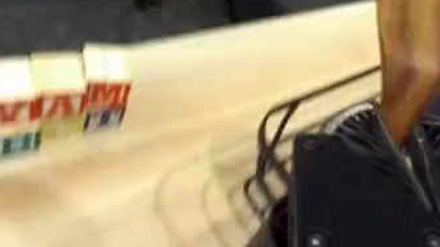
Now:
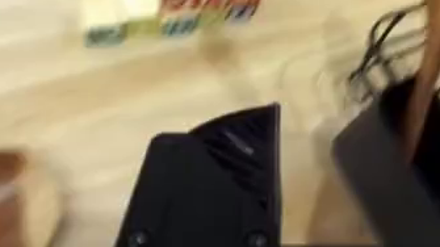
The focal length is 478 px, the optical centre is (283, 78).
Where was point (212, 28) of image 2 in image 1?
[65, 141]
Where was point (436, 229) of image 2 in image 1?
out of view
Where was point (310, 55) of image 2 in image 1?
[197, 163]
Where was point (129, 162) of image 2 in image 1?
out of view
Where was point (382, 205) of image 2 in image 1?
out of view
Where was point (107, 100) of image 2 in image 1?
out of view
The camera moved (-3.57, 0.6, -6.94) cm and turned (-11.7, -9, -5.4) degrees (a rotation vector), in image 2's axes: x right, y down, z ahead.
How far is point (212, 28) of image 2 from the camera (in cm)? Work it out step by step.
Same point in image 1: (65, 141)
Lens distortion: small
Without the rotation = (65, 141) rotated by (11.7, 9, 5.4) degrees = (151, 26)
Shift in x = 151 - 212 = -61 px
Pixels from centre = 151 - 283 = -132 px
Depth = (focal length * move right - pixels from centre * move ahead) / shift = (478 * (-3.57) - (-132) * (-6.94)) / (-61) = (-1706.46 - 916.08) / (-61) = -2622.54 / (-61) = 43.0 cm
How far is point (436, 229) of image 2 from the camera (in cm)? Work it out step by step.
Same point in image 1: out of view, so can't triangulate
Depth: about 28.7 cm
